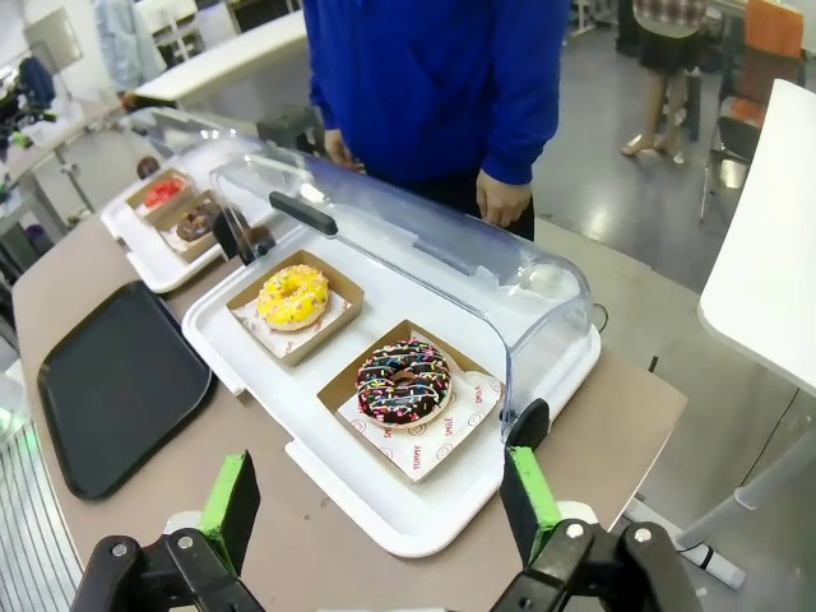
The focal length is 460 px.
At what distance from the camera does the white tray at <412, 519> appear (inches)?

14.8 in

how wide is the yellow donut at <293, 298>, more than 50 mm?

yes

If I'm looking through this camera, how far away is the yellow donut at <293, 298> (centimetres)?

54.6 cm

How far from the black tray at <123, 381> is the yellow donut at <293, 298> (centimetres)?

28.4 cm

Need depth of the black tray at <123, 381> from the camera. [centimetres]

55.5 cm

